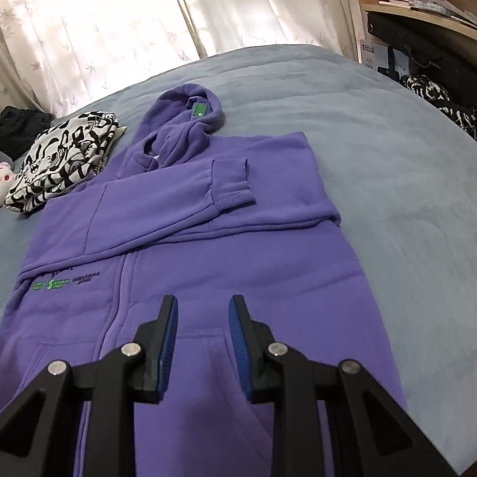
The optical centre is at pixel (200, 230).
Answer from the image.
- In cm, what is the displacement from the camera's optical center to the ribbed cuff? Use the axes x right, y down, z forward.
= (3.3, -6.3, 30.1)
